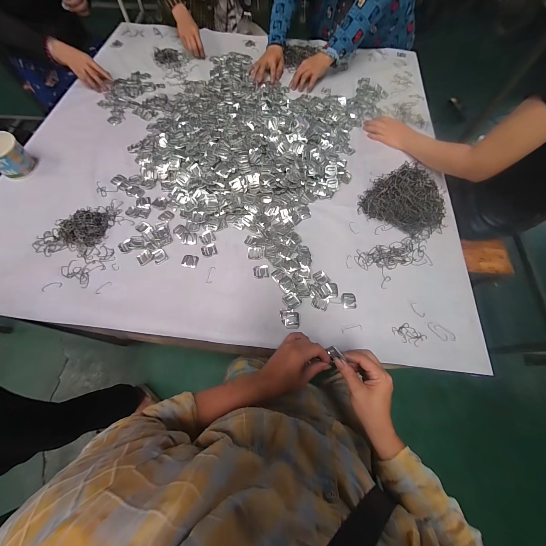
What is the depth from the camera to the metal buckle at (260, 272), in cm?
54.9
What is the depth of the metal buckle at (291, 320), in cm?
50.1
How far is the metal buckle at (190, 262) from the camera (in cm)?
55.4
